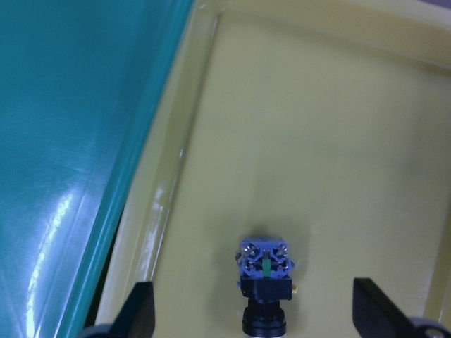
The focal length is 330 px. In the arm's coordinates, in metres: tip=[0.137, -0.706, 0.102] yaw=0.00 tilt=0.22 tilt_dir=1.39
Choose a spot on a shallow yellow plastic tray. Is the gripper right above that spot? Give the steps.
Shallow yellow plastic tray: pixel (304, 115)
Where the gripper would land: (242, 265)
Error right in the image ≈ 0.052 m
Error up in the image ≈ 0.105 m
Image right, in the arm's axes = (cos(yaw), sin(yaw)) = (cos(0.00), sin(0.00)) = (1.000, 0.000)
Image up, in the arm's axes = (-sin(yaw), cos(yaw)) = (0.000, 1.000)
Move = error right × image right + error up × image up = 0.052 × (1.000, 0.000) + 0.105 × (0.000, 1.000) = (0.052, 0.105) m
Target = tip + move = (0.137, -0.706) + (0.052, 0.105) = (0.189, -0.601) m
Length of the move = √(0.052² + 0.105²) = 0.117 m
Lined up (within 0.02 m)? 0.117 ≥ 0.02, so no
